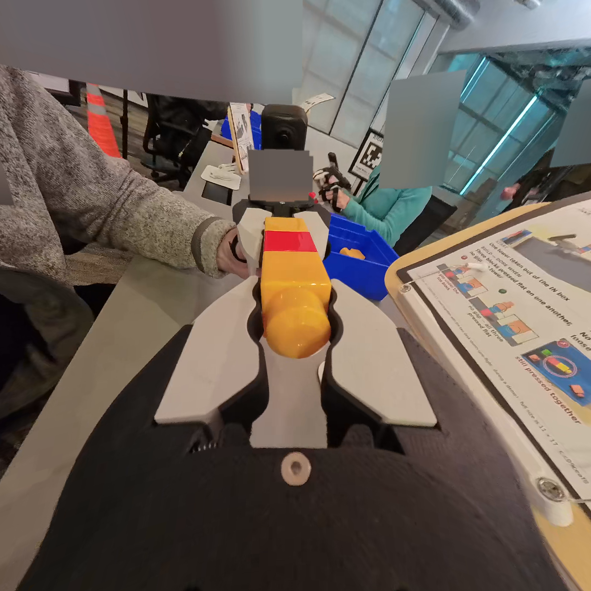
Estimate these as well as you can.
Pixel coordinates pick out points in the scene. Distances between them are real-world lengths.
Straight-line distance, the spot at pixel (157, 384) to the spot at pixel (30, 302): 13.3 inches.
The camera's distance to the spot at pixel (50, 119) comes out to 11.2 inches.
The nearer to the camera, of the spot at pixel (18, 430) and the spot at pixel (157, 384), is the spot at pixel (157, 384).
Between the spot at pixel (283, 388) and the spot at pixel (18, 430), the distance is 12.2 inches.
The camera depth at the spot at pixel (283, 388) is 13.3 inches.
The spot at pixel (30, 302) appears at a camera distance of 11.2 inches.
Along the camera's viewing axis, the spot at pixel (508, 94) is 170.1 inches out.
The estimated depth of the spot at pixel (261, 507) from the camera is 1.8 inches.
